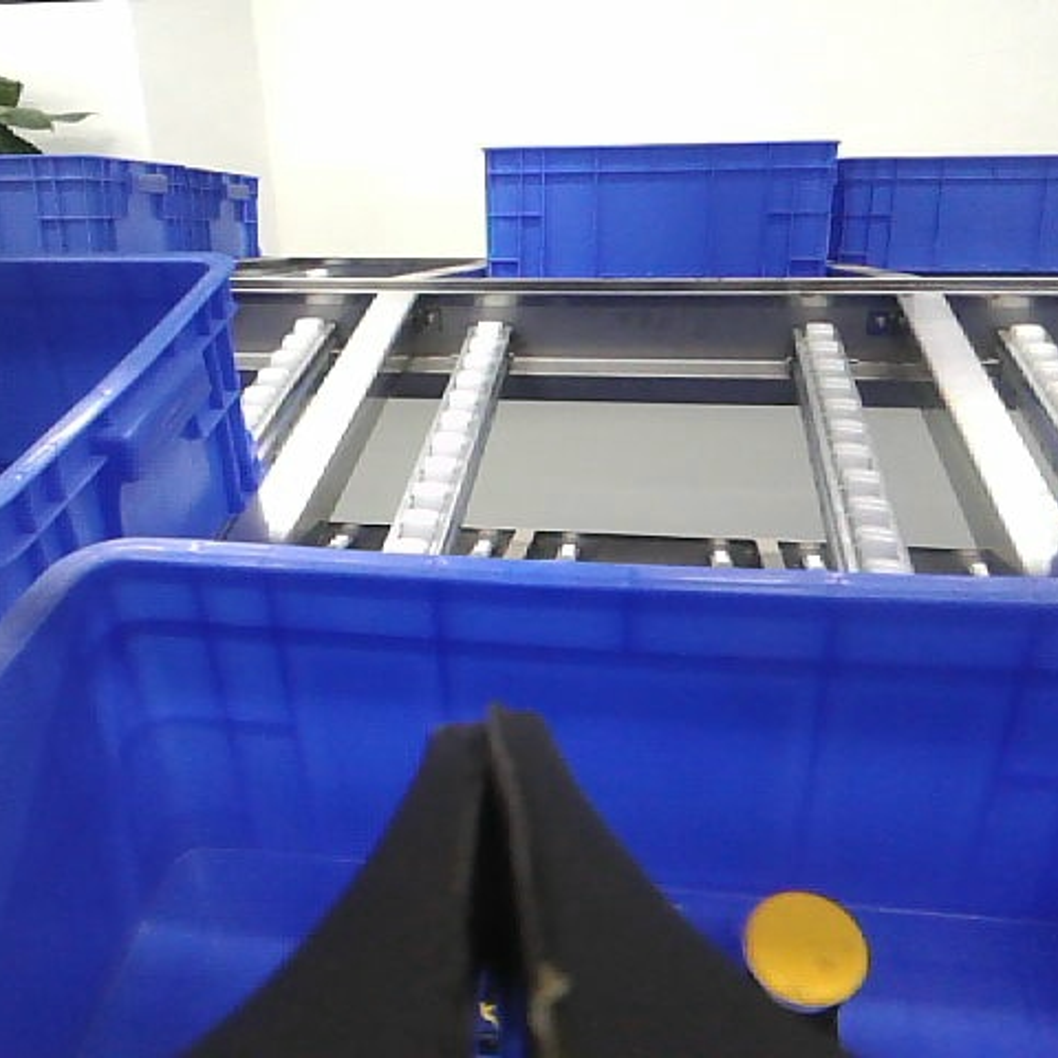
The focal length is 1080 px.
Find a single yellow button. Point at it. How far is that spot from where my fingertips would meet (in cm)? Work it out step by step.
Where the fingertips would meet: at (494, 801), depth: about 11.7 cm
Single yellow button: at (807, 953), depth: about 35.0 cm
Forward = object depth - fingertip depth = 35.0 - 11.7 = 23.3 cm
Right of the fingertips: about 10.6 cm
Down from the fingertips: about 11.2 cm
Total distance = sqrt(forward^2 + right^2 + down^2) = sqrt(23.3^2 + 10.6^2 + 11.2^2) = 27.9 cm
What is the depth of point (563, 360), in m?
1.066
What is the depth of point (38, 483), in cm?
48.2
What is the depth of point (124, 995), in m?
0.433
